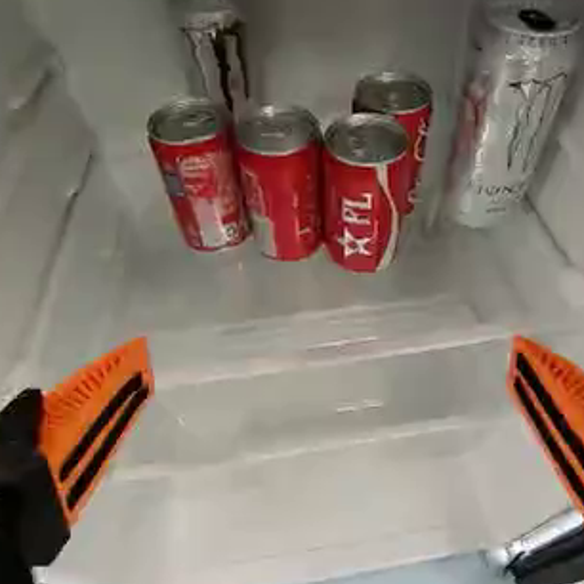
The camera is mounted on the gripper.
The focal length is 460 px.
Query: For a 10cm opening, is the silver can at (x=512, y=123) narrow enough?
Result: yep
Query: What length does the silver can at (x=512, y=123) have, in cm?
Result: 15.7cm
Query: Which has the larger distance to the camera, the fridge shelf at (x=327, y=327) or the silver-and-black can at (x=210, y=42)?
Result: the fridge shelf
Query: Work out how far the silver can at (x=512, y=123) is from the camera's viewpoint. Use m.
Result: 0.296m
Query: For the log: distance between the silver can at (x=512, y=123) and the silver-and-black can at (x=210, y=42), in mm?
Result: 221mm
